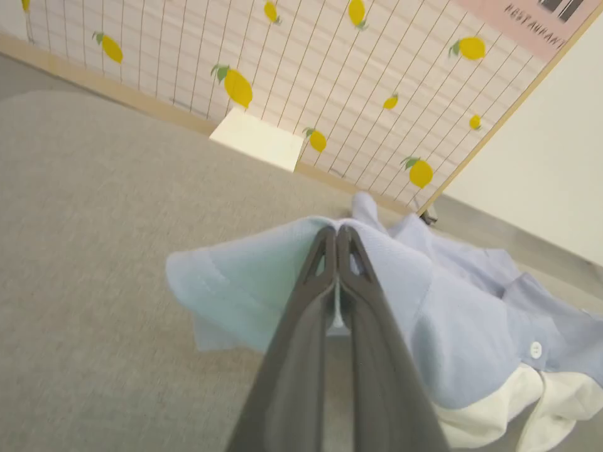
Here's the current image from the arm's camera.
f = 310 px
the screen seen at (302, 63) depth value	767 millimetres
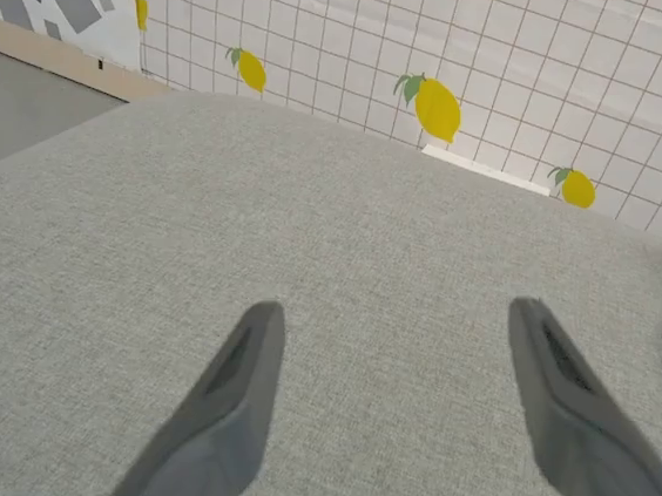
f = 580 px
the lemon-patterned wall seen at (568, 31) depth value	795 millimetres
